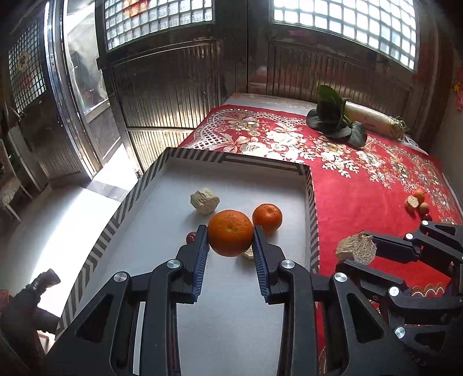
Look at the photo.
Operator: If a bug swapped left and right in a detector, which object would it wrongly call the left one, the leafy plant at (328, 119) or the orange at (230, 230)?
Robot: the leafy plant
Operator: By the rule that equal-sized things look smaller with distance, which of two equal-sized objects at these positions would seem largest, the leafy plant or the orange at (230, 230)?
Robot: the orange
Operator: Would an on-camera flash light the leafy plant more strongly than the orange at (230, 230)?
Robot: no
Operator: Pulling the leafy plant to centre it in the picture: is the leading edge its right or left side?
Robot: left
